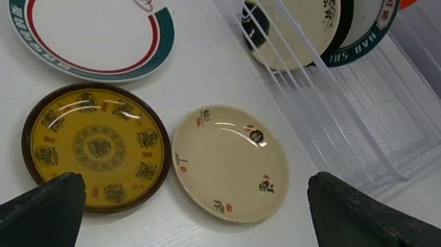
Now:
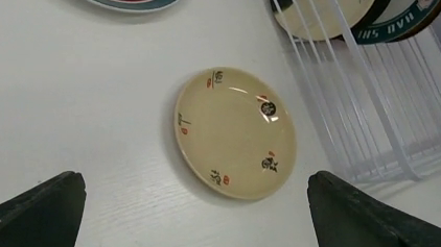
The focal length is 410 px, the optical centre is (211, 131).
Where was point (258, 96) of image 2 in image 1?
[245, 126]
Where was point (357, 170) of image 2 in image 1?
[351, 181]
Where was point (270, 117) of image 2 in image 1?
[259, 143]
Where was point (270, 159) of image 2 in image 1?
[266, 182]
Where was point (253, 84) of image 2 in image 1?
[239, 117]
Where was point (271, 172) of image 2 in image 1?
[269, 194]
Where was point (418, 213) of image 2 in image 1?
[416, 212]
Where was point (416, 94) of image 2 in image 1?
[393, 103]
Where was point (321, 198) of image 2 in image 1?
on the gripper
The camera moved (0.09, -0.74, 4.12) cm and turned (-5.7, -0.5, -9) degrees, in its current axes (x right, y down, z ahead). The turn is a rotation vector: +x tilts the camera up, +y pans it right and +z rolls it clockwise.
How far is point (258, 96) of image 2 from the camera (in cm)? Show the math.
In image 1: (245, 126)
Lens distortion: small
Corrected for the turn = (245, 126) rotated by (5.7, 0.5, 9) degrees = (252, 91)
Disparity in x = 252 - 258 = -6 px, too small to triangulate
Depth ≈ 48.0 cm
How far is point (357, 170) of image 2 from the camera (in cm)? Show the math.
In image 1: (351, 181)
Lens distortion: small
Corrected for the turn = (351, 181) rotated by (5.7, 0.5, 9) degrees = (347, 162)
Disparity in x = 347 - 357 = -10 px
Pixels from centre = 347 - 211 = 136 px
Depth = (focal length * move right - pixels from centre * move ahead) / disparity = (410 * 0.09 - 136 * 4.12) / (-10) = (36.9 - 560.32) / (-10) = -523.42 / (-10) = 52.3 cm
